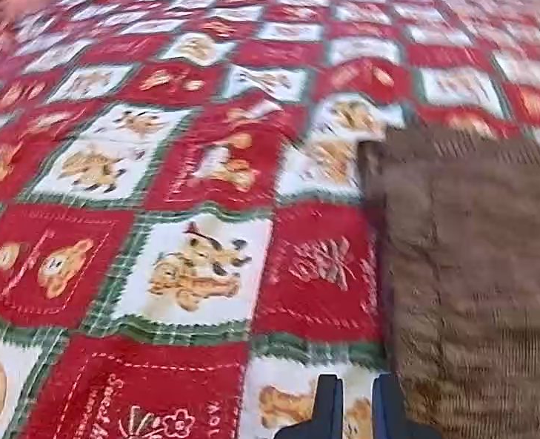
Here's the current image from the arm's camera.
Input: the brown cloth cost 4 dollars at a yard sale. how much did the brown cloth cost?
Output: it cost 4 dollars.
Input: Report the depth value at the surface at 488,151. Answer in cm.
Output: 27.6
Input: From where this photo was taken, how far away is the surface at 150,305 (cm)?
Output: 21.0
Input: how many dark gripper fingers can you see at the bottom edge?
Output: two
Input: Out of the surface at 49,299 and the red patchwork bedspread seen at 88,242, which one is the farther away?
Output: red patchwork bedspread seen at 88,242
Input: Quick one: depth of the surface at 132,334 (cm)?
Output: 19.5
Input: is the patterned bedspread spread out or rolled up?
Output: spread out
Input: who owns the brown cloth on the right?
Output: i can't tell who owns it from the photo.
